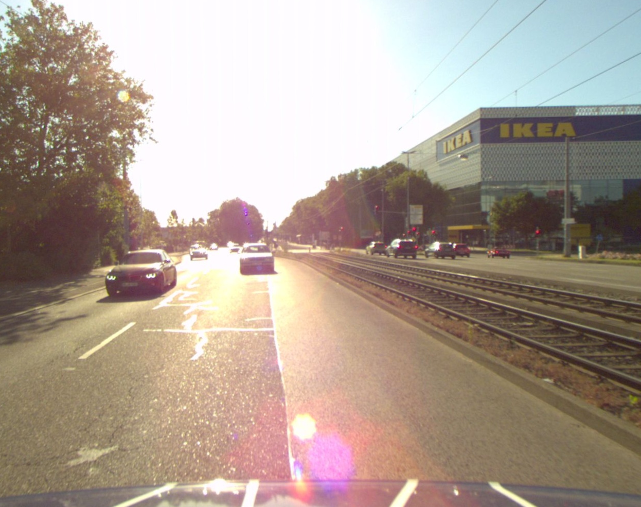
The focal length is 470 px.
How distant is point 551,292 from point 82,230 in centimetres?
2208

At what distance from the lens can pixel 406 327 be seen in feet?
27.9

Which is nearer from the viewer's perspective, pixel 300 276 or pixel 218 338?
pixel 218 338

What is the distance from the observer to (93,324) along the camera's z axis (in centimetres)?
976

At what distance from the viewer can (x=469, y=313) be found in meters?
12.0

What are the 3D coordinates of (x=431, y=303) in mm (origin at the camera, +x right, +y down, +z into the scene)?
(2968, 1400, 13892)

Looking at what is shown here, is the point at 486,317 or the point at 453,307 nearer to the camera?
the point at 486,317

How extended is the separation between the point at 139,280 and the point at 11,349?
6812mm

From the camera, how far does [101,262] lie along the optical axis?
2780cm

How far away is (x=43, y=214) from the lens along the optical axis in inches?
855

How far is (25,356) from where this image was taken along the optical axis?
684 cm

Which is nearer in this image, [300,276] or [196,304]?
[196,304]

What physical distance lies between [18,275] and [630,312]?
21202 mm

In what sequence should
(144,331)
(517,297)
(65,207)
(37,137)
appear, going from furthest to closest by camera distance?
(65,207)
(37,137)
(517,297)
(144,331)

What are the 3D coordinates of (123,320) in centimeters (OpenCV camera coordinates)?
(-458, 153, 1020)

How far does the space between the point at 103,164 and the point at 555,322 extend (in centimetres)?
2113

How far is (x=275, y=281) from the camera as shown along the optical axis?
60.2ft

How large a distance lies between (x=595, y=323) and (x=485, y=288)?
324 inches

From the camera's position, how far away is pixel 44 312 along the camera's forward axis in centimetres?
1186

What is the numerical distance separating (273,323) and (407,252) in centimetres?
3314

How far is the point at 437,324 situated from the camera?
992 centimetres

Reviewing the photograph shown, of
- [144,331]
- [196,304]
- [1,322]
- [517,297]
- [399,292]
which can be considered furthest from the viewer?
[399,292]

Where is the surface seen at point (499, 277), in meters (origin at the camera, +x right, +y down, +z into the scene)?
(7.19, 1.00, 20.91)
